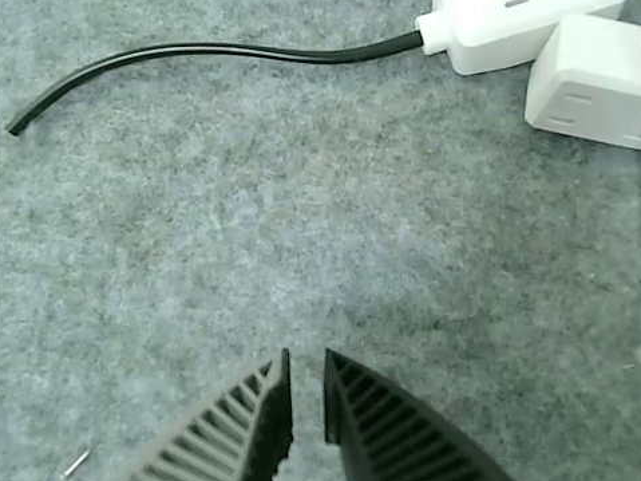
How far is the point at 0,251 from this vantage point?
18.1cm

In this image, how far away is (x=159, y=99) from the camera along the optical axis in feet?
0.62

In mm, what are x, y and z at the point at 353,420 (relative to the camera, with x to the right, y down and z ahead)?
(6, 31, 103)

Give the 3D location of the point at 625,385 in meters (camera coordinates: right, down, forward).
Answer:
(0.084, 0.040, 0.162)

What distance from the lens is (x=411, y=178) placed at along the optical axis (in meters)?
0.18

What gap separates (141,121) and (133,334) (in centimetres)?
6.4

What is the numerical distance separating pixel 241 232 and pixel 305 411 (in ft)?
0.18

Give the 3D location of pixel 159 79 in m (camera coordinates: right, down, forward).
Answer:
(-0.049, -0.049, 0.192)

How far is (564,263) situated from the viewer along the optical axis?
17.1cm

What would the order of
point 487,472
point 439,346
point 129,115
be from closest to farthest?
point 487,472, point 439,346, point 129,115

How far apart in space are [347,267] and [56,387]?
0.286 ft

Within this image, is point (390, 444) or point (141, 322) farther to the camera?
point (141, 322)

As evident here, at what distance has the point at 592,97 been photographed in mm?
158

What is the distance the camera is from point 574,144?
7.06 inches

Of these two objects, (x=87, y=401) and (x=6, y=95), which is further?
(x=6, y=95)

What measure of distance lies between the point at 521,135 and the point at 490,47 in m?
0.03

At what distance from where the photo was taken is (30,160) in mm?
188

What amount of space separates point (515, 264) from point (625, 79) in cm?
5.6

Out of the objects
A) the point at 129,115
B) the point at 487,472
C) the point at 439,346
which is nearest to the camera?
the point at 487,472

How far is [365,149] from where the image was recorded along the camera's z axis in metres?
0.18

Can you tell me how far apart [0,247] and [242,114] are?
8.0 cm

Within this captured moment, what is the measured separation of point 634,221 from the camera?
17.2 cm

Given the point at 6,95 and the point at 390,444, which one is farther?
the point at 6,95
